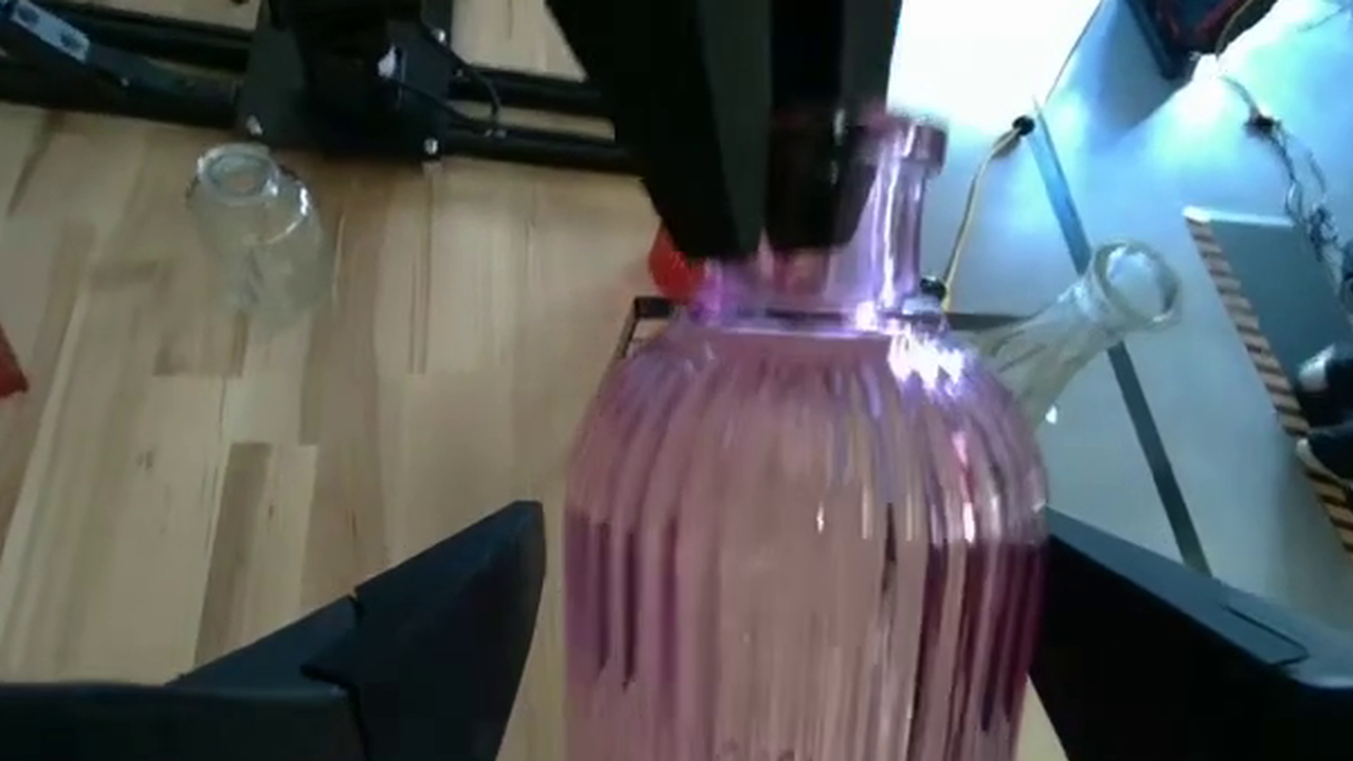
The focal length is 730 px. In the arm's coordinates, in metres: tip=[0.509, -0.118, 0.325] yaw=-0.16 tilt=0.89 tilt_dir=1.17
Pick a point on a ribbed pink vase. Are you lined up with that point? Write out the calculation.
Ribbed pink vase: at (808, 481)
Where the gripper would land, going straight down: (771, 526)
Offset right in the picture ~ -0.011 m, ignoring height (the point only appears right of the landing spot because of the viewpoint)
Offset up in the picture ~ -0.008 m, ignoring height (the point only appears above the landing spot because of the viewpoint)
Picture right, in the arm's axes = (cos(yaw), sin(yaw)) = (cos(-0.16), sin(-0.16)) = (0.987, -0.159)
Picture up, in the arm's axes = (-sin(yaw), cos(yaw)) = (0.159, 0.987)
Move = offset right * picture right + offset up * picture up = -0.011 * (0.987, -0.159) + (-0.008) * (0.159, 0.987) = (-0.012, -0.006) m
Target = tip + move = (0.509, -0.118) + (-0.012, -0.006) = (0.497, -0.124) m
Length of the move = sqrt((-0.012)**2 + (-0.006)**2) = 0.013 m
Lined up (within 0.02 m)? 0.013 < 0.02, so yes
